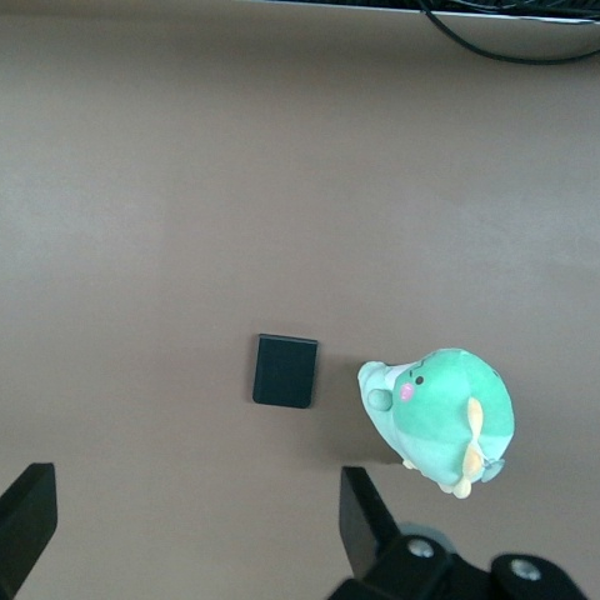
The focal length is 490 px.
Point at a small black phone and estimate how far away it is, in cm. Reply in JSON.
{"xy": [284, 370], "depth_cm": 59.5}
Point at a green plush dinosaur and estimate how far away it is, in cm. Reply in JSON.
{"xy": [444, 420], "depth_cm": 41.8}
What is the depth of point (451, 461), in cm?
41.9
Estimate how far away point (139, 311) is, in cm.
60.3
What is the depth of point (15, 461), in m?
0.617
